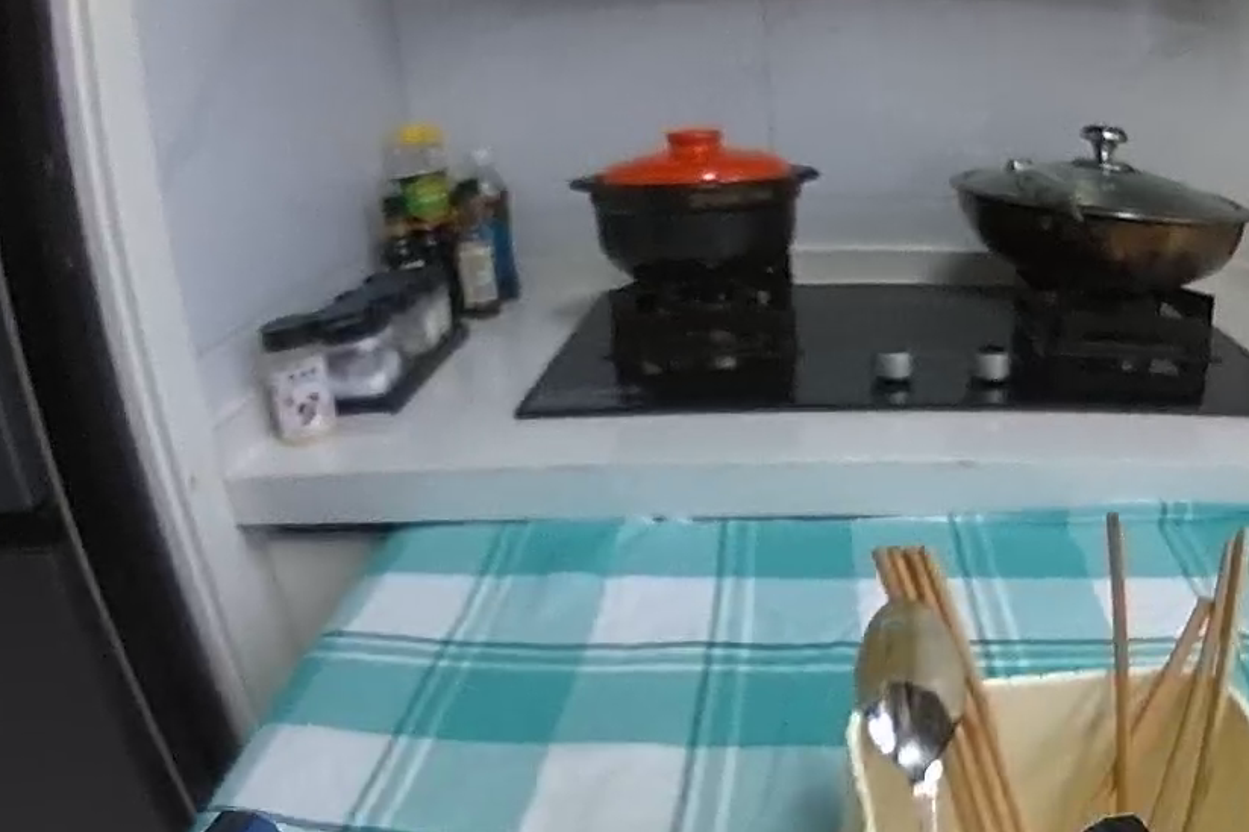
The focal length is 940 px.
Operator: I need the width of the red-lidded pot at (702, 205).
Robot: Maybe 0.203 meters.
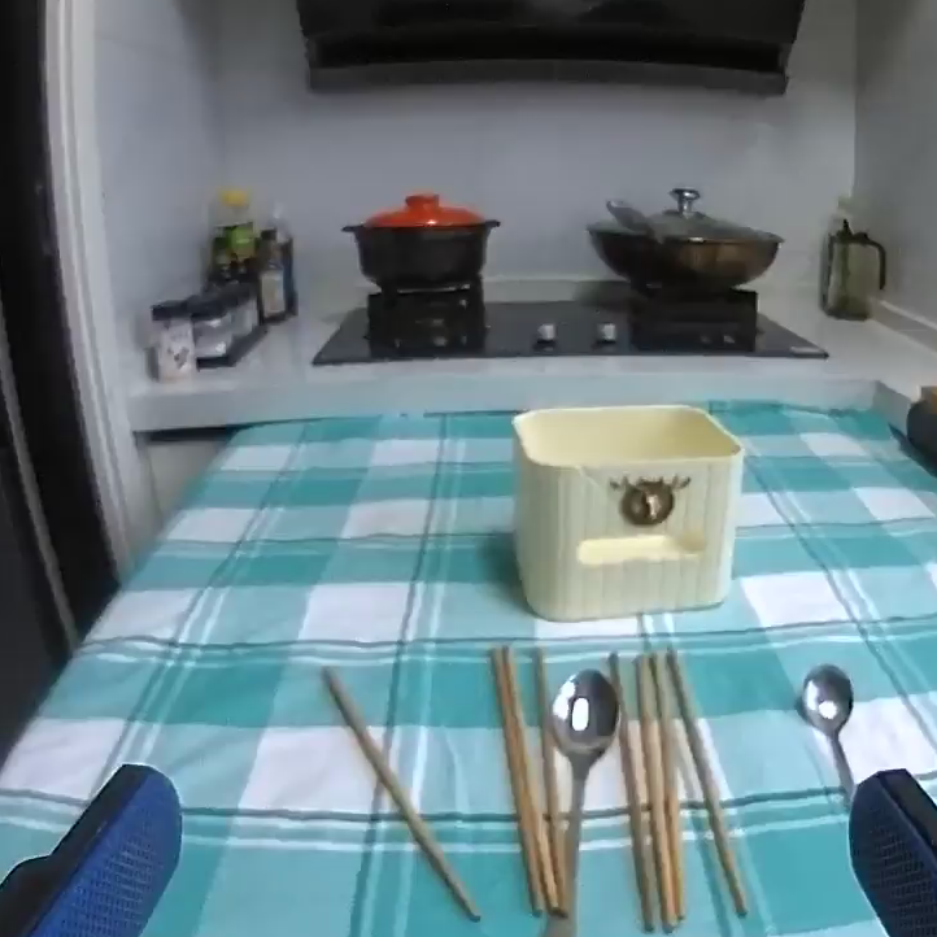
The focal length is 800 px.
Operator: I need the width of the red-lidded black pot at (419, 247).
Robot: Maybe 0.200 meters.
